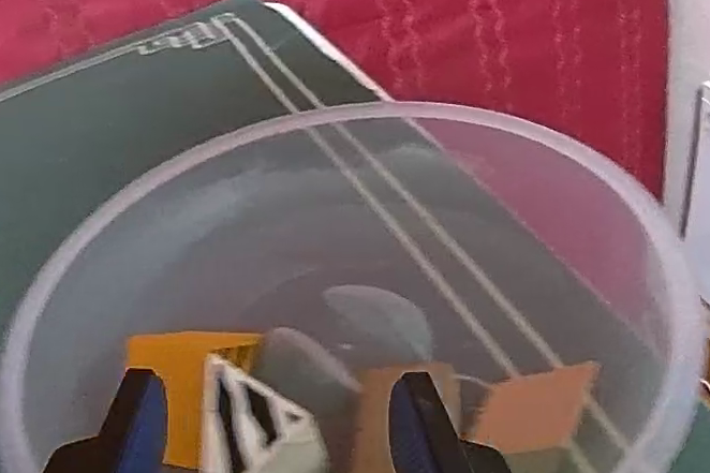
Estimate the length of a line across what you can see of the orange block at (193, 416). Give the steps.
Real span ≈ 4.3 cm
Edges: (193, 331), (193, 469)
Span in pixels = 469 - 331 = 138 px
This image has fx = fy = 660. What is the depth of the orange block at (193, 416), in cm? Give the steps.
Depth = focal length * real span / span in pixels = 660 * 4.3 / 138 = 20.6 cm
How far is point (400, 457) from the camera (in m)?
0.10
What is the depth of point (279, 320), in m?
0.24
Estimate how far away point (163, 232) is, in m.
0.28
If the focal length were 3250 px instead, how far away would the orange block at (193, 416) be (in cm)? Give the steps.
Depth = focal length * real span / span in pixels = 3250 * 4.3 / 138 = 101.3 cm
